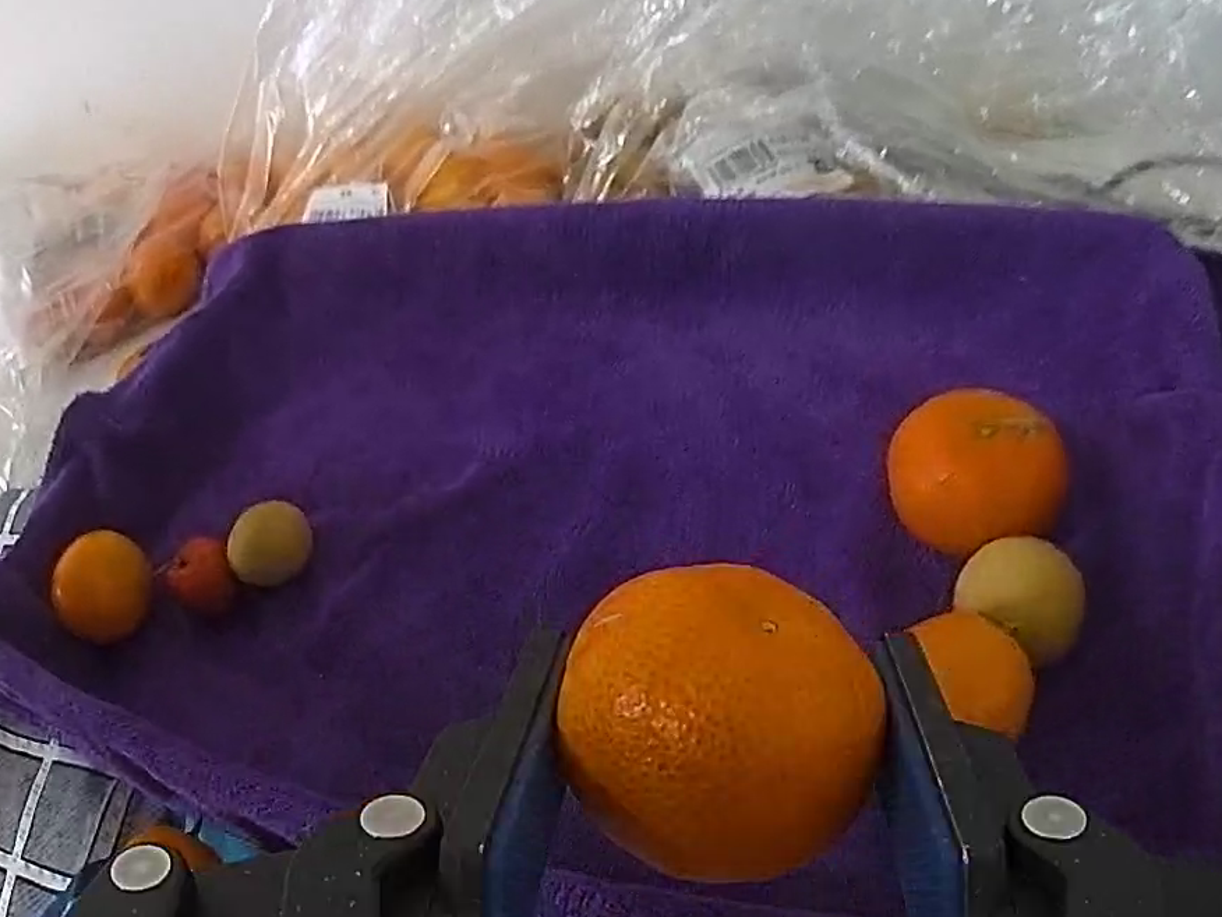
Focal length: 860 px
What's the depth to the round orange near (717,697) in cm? 9.1
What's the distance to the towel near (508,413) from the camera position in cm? 25.3
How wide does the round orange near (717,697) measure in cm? 3.8
